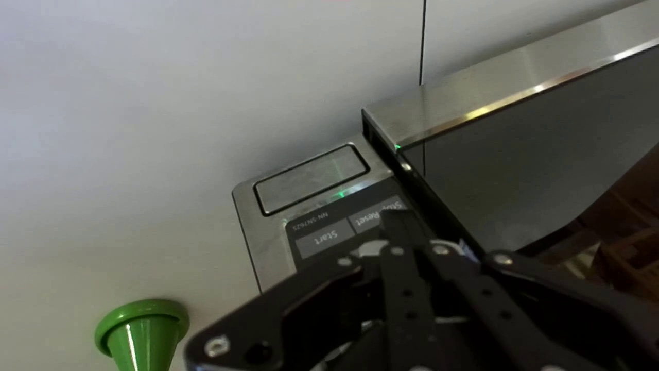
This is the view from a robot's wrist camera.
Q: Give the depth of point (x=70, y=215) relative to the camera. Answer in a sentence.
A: From where the picture was taken, point (x=70, y=215) is about 22.5 centimeters away.
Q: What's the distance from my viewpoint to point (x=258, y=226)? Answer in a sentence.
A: The camera sees point (x=258, y=226) at a depth of 20.1 centimeters.
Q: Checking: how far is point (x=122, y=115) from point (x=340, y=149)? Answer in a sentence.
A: Measured point to point, point (x=122, y=115) and point (x=340, y=149) are 12.0 centimeters apart.
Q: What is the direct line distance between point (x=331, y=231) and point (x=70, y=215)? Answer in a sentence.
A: The straight-line distance between point (x=331, y=231) and point (x=70, y=215) is 16.0 centimeters.
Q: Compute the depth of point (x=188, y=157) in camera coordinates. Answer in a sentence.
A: The depth of point (x=188, y=157) is 23.0 centimeters.
